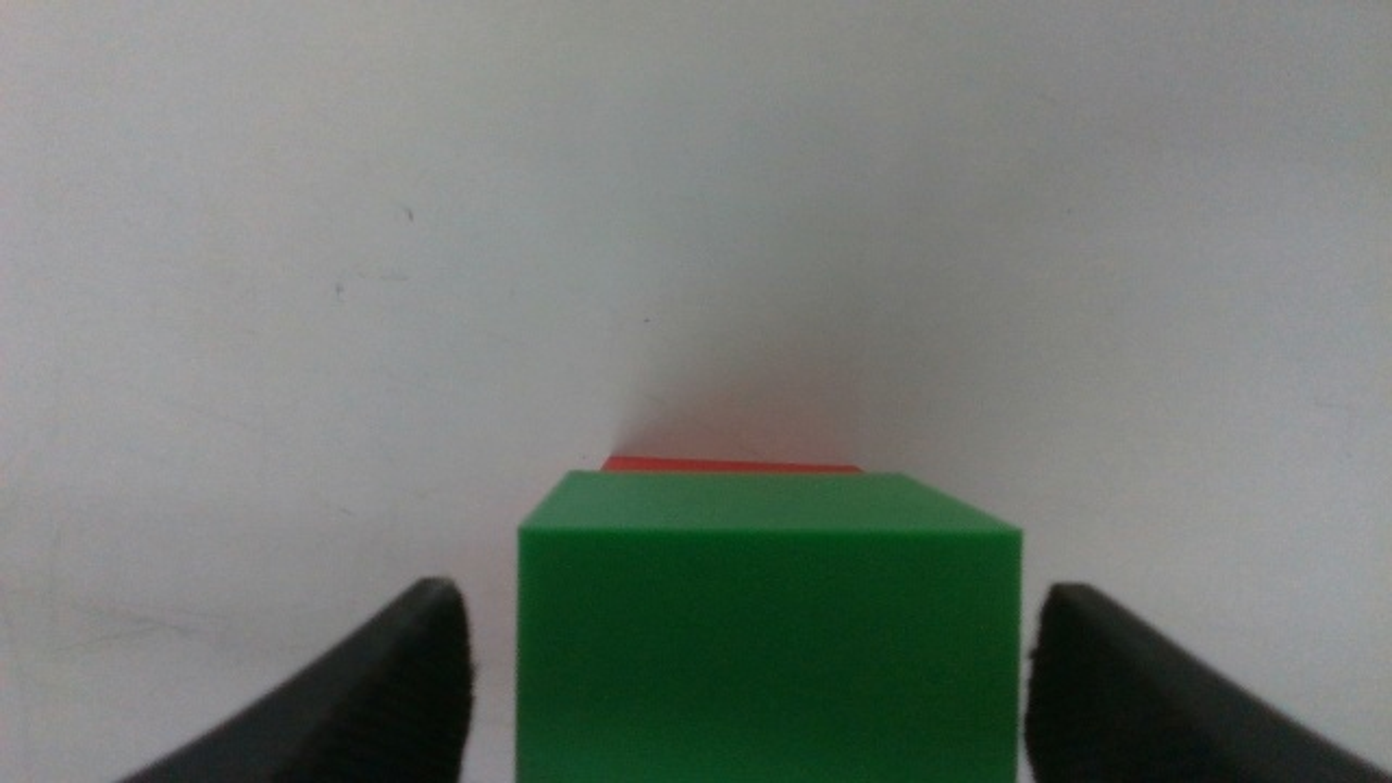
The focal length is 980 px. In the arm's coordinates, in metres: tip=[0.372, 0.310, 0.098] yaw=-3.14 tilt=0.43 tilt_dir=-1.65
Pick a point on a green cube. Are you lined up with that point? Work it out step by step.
Green cube: pixel (771, 616)
Going straight down, the gripper lands at: (742, 661)
Gap right in the picture ≈ -0.001 m
Gap up in the picture ≈ 0.010 m
Picture right, in the arm's axes = (cos(yaw), sin(yaw)) = (cos(-3.14), sin(-3.14)) = (-1.000, -0.002)
Picture up, in the arm's axes = (-sin(yaw), cos(yaw)) = (0.002, -1.000)
Move = gap right × picture right + gap up × picture up = -0.001 × (-1.000, -0.002) + 0.010 × (0.002, -1.000) = (0.001, -0.010) m
Goal = tip + move = (0.372, 0.310) + (0.001, -0.010) = (0.373, 0.300) m
Length of the move = √(0.001² + (-0.010)²) = 0.010 m
Lined up (within 0.02 m)? 0.010 < 0.02, so yes
